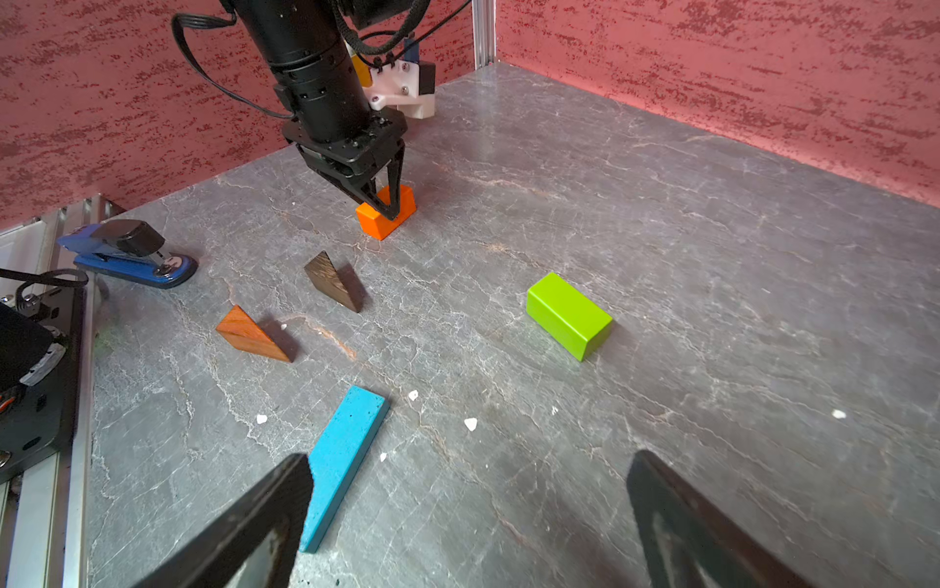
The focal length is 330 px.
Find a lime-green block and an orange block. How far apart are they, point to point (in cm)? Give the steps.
Lime-green block: pixel (575, 321), depth ~ 24.3 cm
Orange block: pixel (377, 225), depth ~ 35.2 cm
Offset in the image plane ~ 19.5 cm
Depth offset = 35.2 - 24.3 = 10.9 cm
Total distance = sqrt(offset in the image plane**2 + depth offset**2) = sqrt(19.5**2 + 10.9**2) = 22.3 cm
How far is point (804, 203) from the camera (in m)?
0.340
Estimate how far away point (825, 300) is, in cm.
26.8
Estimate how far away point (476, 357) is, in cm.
26.5
